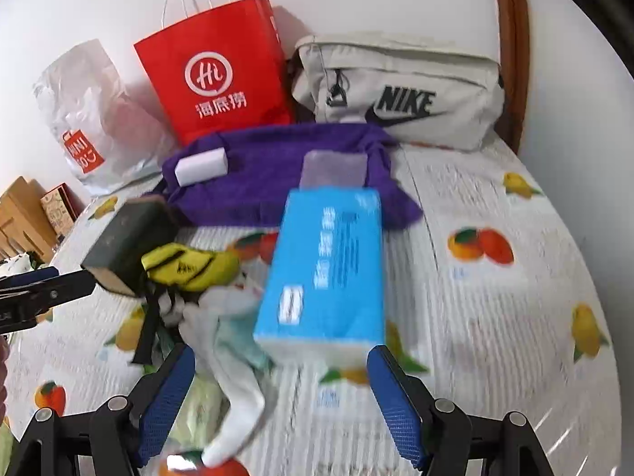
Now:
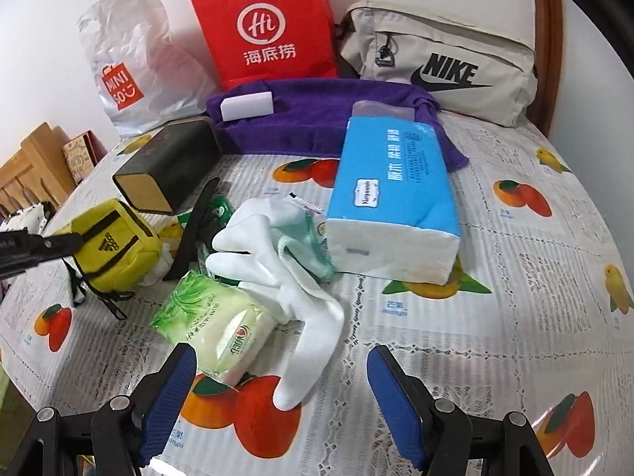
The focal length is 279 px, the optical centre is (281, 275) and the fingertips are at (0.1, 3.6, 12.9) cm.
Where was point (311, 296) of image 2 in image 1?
[239, 386]
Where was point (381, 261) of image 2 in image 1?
[315, 355]
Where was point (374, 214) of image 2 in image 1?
[296, 332]
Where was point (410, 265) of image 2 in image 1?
[342, 359]
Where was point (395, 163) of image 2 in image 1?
[324, 261]
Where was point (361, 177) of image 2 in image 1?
[288, 284]
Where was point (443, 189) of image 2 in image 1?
[371, 288]
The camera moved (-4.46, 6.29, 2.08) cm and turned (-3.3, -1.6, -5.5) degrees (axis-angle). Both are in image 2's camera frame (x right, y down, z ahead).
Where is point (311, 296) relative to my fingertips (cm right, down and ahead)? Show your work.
Same point in image 1: (239, 386)
Lens distortion: too large to triangulate
Depth by eye ≈ 17.7 cm
Right of the camera = (x - centre x) · depth / focal length = (311 - 281) · 17.7 / 279 = 1.9 cm
Down from the camera = (y - centre y) · depth / focal length = (296 - 275) · 17.7 / 279 = 1.3 cm
From the fingertips = (right, down, depth) - fingertips = (1.9, 1.3, 17.7) - (0.1, 3.6, 12.9) = (1.8, -2.3, 4.8) cm
If I closed now, would that point be between the fingertips? no
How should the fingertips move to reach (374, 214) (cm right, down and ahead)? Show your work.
Same point in image 1: (296, 332)
Lens distortion: small
Corrected for the turn = (296, 332) rotated by (3.3, 1.6, 5.5) degrees = (299, 317)
Disparity in y = 317 - 214 = 103 px
Pixels from centre = 317 - 275 = 42 px
Depth = (focal length · move down - pixels from centre · move ahead) / disparity = (279 · 6.29 - 42 · 2.08) / 103 = (1754.91 - 87.36) / 103 = 1667.55 / 103 = 16.2 cm
Right of the camera ≈ 5.7 cm
Down from the camera ≈ -3.7 cm
From the fingertips = (right, down, depth) - fingertips = (5.7, -3.7, 16.2) - (0.1, 3.6, 12.9) = (5.6, -7.3, 3.3) cm
If I closed now, would that point be between the fingertips? no
